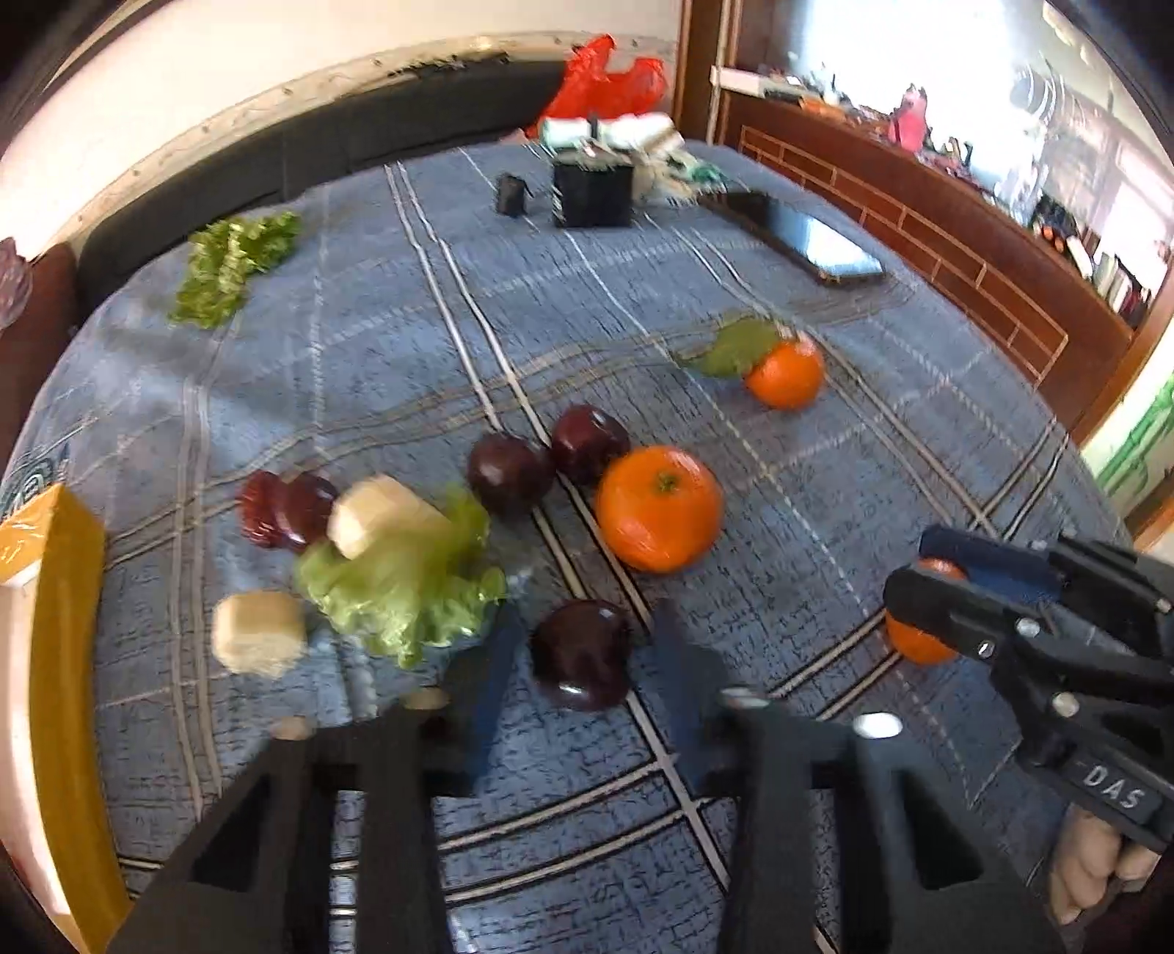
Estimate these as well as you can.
What's the camera's distance to the dark plum? Round it.
about 0.11 m

is the dark plum thinner than 0.05 m across
(yes/no)
yes

